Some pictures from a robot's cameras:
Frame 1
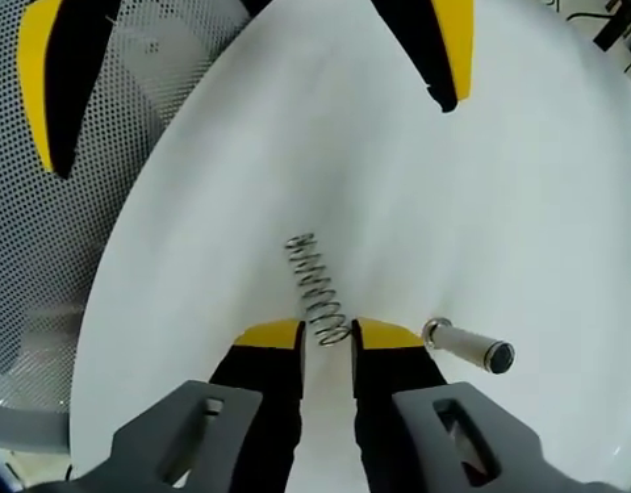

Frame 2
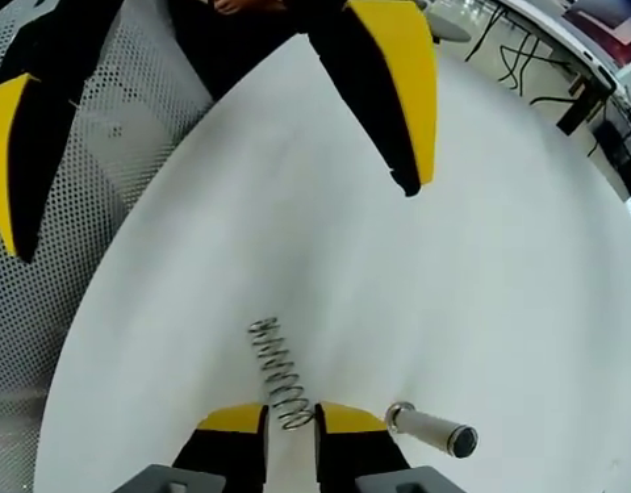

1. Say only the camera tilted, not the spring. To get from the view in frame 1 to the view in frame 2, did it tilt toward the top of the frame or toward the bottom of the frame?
toward the top of the frame
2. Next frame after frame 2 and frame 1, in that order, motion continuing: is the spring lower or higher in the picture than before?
higher
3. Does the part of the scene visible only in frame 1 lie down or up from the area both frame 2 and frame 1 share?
down
